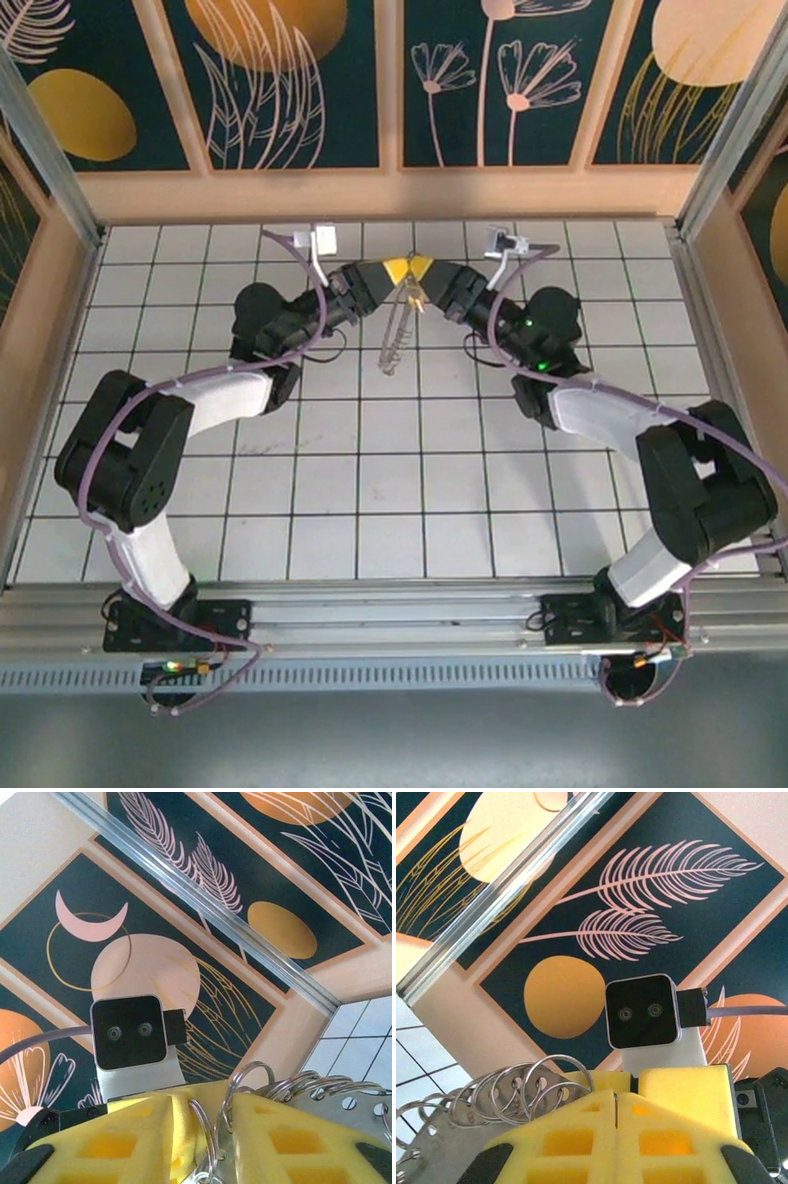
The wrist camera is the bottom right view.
Please tell me the depth of the spot at pixel [551, 1091] as seen from the camera. I need it in cm.
Answer: 12.2 cm.
Checking: how far is the spot at pixel [616, 1037] from the spot at pixel [562, 1172], in cm?
Answer: 13.6 cm.
what depth is the spot at pixel [616, 1037] at
I need it in cm.
Answer: 19.4 cm.
How much extra distance from the camera does the spot at pixel [453, 796] have compared with the spot at pixel [562, 1172], in cm?
Answer: 41.9 cm.
From the spot at pixel [680, 1032], how far is the spot at pixel [609, 867], in cm?
Answer: 59.3 cm.
Please report the distance between the lens and the spot at pixel [529, 1059]. I need it in cm.
Answer: 72.1 cm.
Quick one: the spot at pixel [609, 867] or the spot at pixel [680, 1032], which is farther out from the camera?
Answer: The spot at pixel [609, 867].
